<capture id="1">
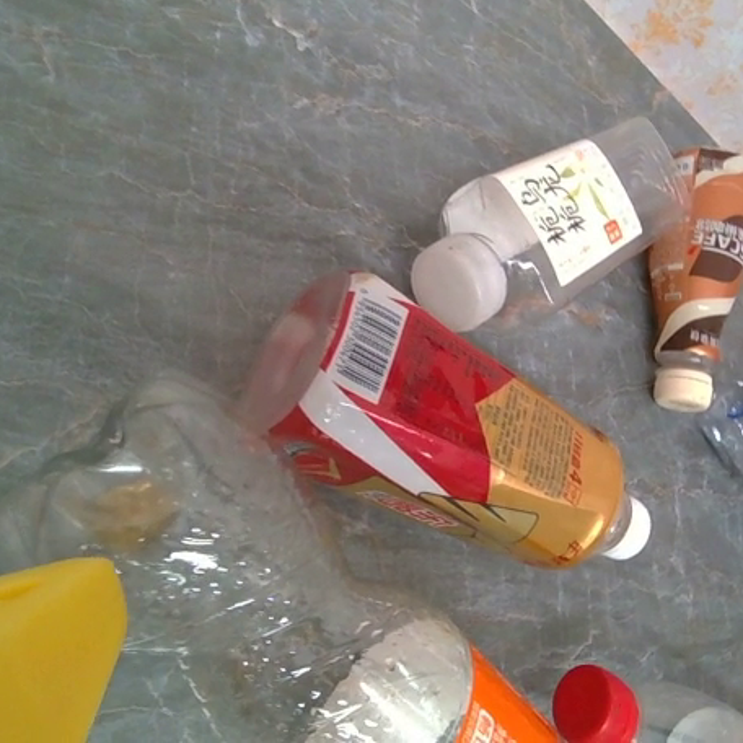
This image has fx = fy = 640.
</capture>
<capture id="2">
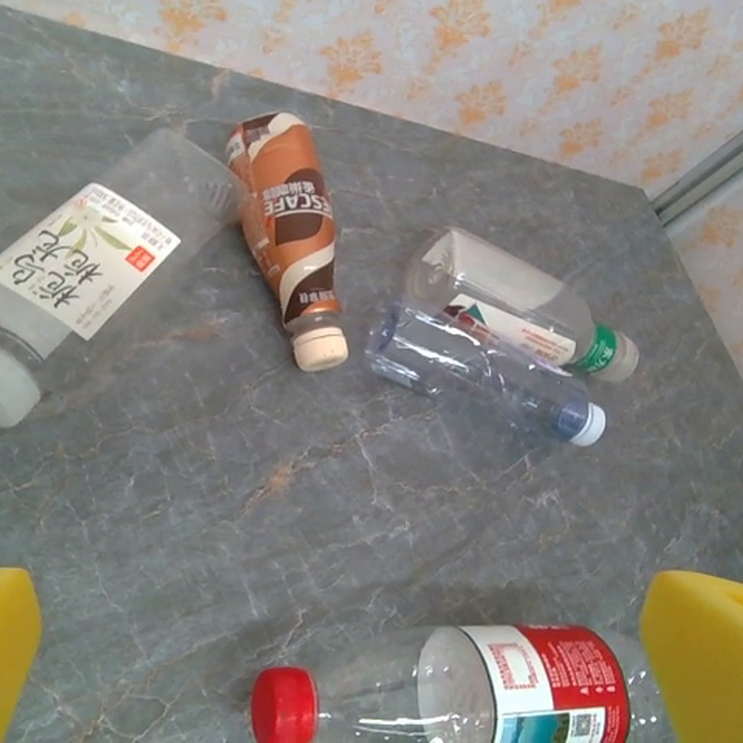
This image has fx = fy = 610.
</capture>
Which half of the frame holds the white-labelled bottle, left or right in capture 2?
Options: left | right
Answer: left
